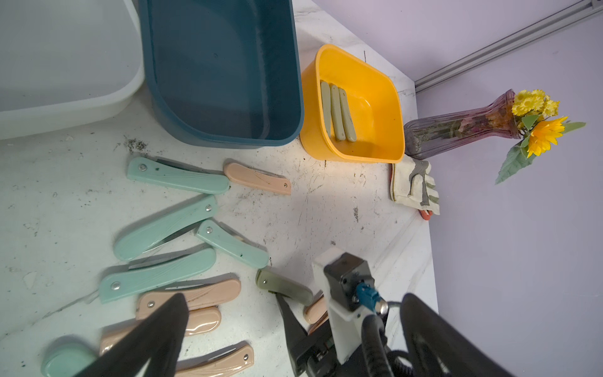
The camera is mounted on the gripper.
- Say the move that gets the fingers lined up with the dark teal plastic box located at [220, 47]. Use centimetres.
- 9.8 cm to the left, then 11.4 cm up.
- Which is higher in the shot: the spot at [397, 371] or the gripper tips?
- The gripper tips.
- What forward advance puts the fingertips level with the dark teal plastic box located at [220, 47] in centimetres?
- 25.8 cm.
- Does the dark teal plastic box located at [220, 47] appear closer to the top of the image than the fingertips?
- Yes.
